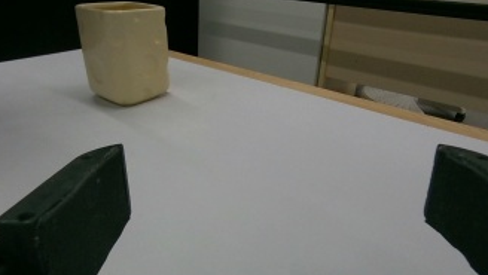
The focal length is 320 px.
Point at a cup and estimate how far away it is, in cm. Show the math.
Location: (122, 28)
Endpoints: (84, 56), (167, 48)
Size in the image = √((167 − 84)² + (56 − 48)²) = 83 px
Physical size ≈ 9.7 cm
Distance = focal length × physical size ÷ size in the image = 320 × 9.7 ÷ 83 = 37.4 cm
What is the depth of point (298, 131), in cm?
35.3
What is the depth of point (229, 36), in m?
1.74
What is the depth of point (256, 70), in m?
1.73
